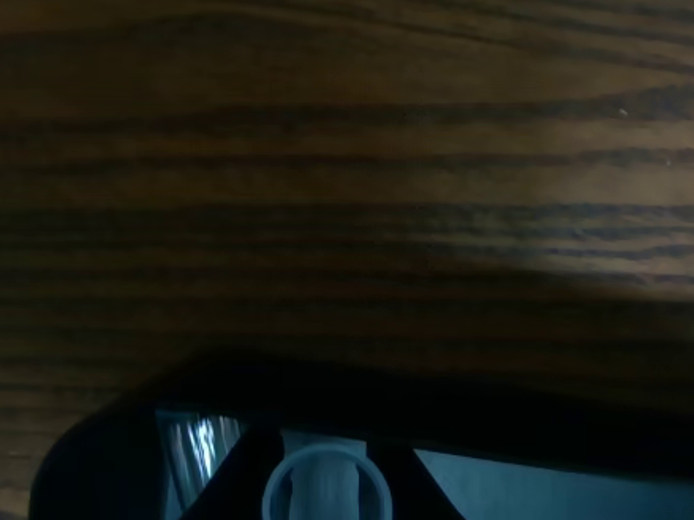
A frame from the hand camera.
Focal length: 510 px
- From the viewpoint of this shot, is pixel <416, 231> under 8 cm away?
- no
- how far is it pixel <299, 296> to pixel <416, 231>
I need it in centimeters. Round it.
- 3 cm
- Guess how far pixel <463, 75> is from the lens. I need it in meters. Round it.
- 0.11 m
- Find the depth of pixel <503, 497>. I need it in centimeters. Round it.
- 13 cm
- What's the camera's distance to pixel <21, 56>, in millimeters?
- 109 mm
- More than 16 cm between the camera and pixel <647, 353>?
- no
